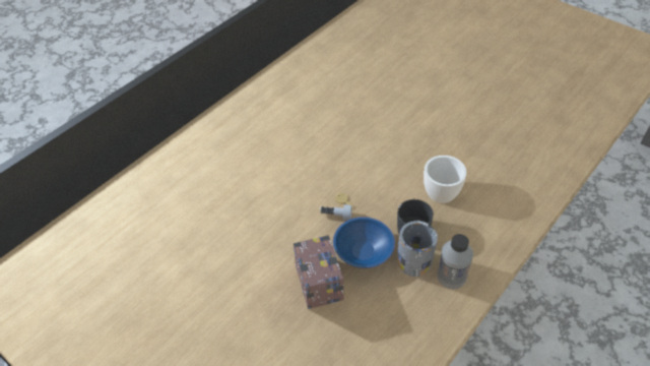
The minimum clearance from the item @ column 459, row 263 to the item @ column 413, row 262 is 1.3cm.
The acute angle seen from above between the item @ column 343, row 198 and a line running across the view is 28°.
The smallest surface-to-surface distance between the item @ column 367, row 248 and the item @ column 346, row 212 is 1.8cm.
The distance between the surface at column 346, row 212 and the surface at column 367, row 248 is 8.2cm.
